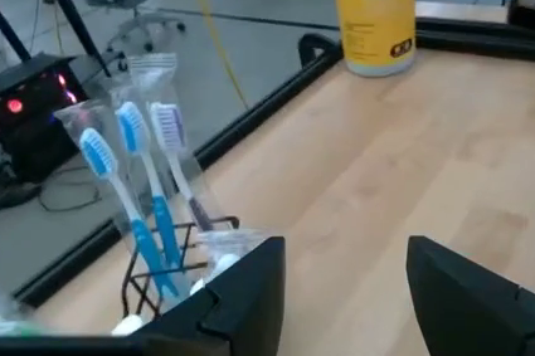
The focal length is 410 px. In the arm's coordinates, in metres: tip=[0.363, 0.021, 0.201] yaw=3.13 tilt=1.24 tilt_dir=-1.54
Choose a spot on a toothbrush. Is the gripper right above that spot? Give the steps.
Toothbrush: at (165, 112)
Where the gripper would land: below the picture
Error right in the picture ~ -0.096 m
Error up in the picture ~ 0.133 m
Picture right, in the arm's axes = (cos(yaw), sin(yaw)) = (cos(3.13), sin(3.13)) = (-1.000, 0.012)
Picture up, in the arm's axes = (-sin(yaw), cos(yaw)) = (-0.012, -1.000)
Move = error right * picture right + error up * picture up = -0.096 * (-1.000, 0.012) + 0.133 * (-0.012, -1.000) = (0.094, -0.134) m
Target = tip + move = (0.363, 0.021) + (0.094, -0.134) = (0.457, -0.113) m
Distance to move = sqrt(0.094**2 + (-0.134)**2) = 0.164 m
Lined up (within 0.02 m)? 0.164 >= 0.02, so no
